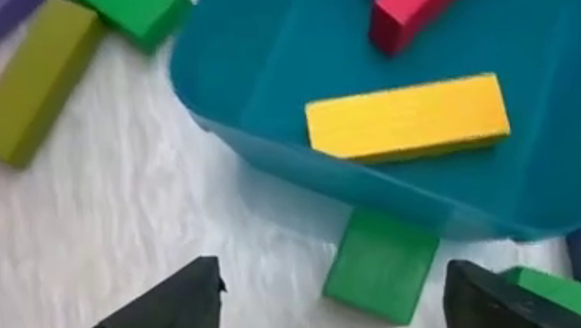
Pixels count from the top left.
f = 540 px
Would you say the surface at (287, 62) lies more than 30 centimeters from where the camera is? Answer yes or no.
No.
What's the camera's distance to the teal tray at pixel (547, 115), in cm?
21 centimeters from the camera.
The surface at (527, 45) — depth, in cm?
The camera is 23 centimeters from the surface at (527, 45).
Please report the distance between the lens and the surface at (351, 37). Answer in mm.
Looks like 232 millimeters.
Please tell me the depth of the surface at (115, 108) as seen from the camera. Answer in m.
That's 0.23 meters.
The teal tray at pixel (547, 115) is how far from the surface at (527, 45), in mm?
About 33 millimeters, straight-line.
